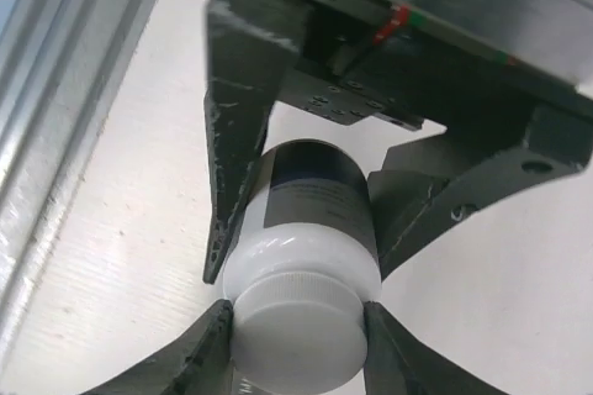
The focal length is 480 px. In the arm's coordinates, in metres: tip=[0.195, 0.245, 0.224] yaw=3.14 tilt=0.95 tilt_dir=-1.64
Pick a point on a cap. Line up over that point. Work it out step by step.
Cap: at (298, 338)
Going straight down, the gripper lands at: (300, 313)
Gap right in the picture: about -0.001 m
Gap up in the picture: about -0.006 m
Picture right, in the arm's axes = (cos(yaw), sin(yaw)) = (cos(3.14), sin(3.14)) = (-1.000, 0.002)
Picture up, in the arm's axes = (-sin(yaw), cos(yaw)) = (-0.002, -1.000)
Move = gap right * picture right + gap up * picture up = -0.001 * (-1.000, 0.002) + (-0.006) * (-0.002, -1.000) = (0.001, 0.006) m
Goal = tip + move = (0.195, 0.245) + (0.001, 0.006) = (0.196, 0.251) m
Distance to move = sqrt(0.001^2 + 0.006^2) = 0.006 m
Already lined up (within 0.02 m)? 0.006 < 0.02, so yes
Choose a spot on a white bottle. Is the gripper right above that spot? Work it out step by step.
White bottle: at (301, 270)
Going straight down, the gripper lands at: (300, 313)
Gap right in the picture: about -0.001 m
Gap up in the picture: about 0.013 m
Picture right, in the arm's axes = (cos(yaw), sin(yaw)) = (cos(3.14), sin(3.14)) = (-1.000, 0.002)
Picture up, in the arm's axes = (-sin(yaw), cos(yaw)) = (-0.002, -1.000)
Move = gap right * picture right + gap up * picture up = -0.001 * (-1.000, 0.002) + 0.013 * (-0.002, -1.000) = (0.001, -0.013) m
Goal = tip + move = (0.195, 0.245) + (0.001, -0.013) = (0.196, 0.232) m
Distance to move = sqrt(0.001^2 + (-0.013)^2) = 0.013 m
Lined up (within 0.02 m)? 0.013 < 0.02, so yes
